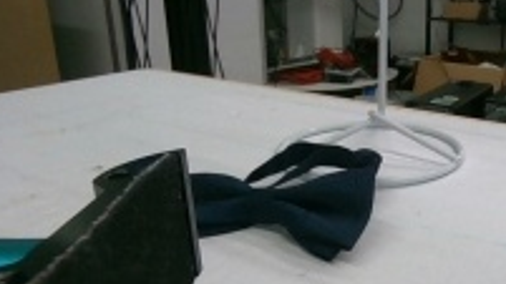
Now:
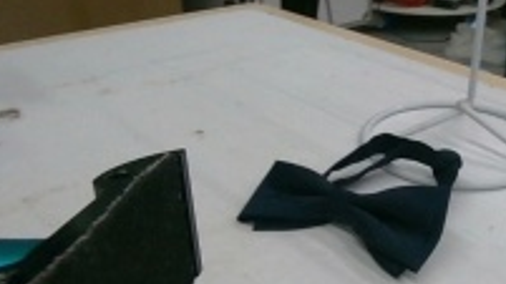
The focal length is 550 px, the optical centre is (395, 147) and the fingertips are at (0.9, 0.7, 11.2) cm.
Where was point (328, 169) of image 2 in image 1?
[245, 179]
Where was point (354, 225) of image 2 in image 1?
[279, 221]
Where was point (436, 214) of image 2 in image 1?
[364, 197]
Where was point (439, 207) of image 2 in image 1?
[366, 191]
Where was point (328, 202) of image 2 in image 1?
[250, 201]
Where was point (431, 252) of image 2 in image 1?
[362, 233]
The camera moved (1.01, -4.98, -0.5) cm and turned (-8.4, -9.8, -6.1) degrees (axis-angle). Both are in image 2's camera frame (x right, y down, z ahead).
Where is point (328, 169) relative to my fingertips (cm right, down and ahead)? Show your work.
Same point in image 1: (245, 179)
Lens distortion: small
Corrected for the turn = (245, 179) rotated by (8.4, 9.8, 6.1) degrees = (344, 88)
Shift in y = 88 - 169 = -81 px
Pixels from centre = 88 - 147 = -59 px
Depth = (focal length * move down - pixels from centre * move ahead) / shift = (550 * (-4.98) - (-59) * (-0.5)) / (-81) = (-2739 - 29.5) / (-81) = -2768.5 / (-81) = 34.2 cm
Right of the camera = (x - centre x) * depth / focal length = (328 - 395) * 34.2 / 550 = -4.2 cm
Down from the camera = (y - centre y) * depth / focal length = (169 - 147) * 34.2 / 550 = 1.4 cm
Offset = (right, down, depth) - fingertips = (-4.2, 1.4, 34.2) - (0.9, 0.7, 11.2) = (-5.1, 0.7, 23.0) cm
Between the fingers? no
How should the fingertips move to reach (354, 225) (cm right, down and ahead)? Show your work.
Same point in image 1: (279, 221)
Lens distortion: small
Corrected for the turn = (279, 221) rotated by (8.4, 9.8, 6.1) degrees = (373, 132)
Shift in y = 132 - 225 = -93 px
Pixels from centre = 132 - 147 = -15 px
Depth = (focal length * move down - pixels from centre * move ahead) / shift = (550 * (-4.98) - (-15) * (-0.5)) / (-93) = (-2739 - 7.5) / (-93) = -2746.5 / (-93) = 29.5 cm
Right of the camera = (x - centre x) * depth / focal length = (354 - 395) * 29.5 / 550 = -2.2 cm
Down from the camera = (y - centre y) * depth / focal length = (225 - 147) * 29.5 / 550 = 4.2 cm
Offset = (right, down, depth) - fingertips = (-2.2, 4.2, 29.5) - (0.9, 0.7, 11.2) = (-3.1, 3.5, 18.3) cm
Between the fingers? no
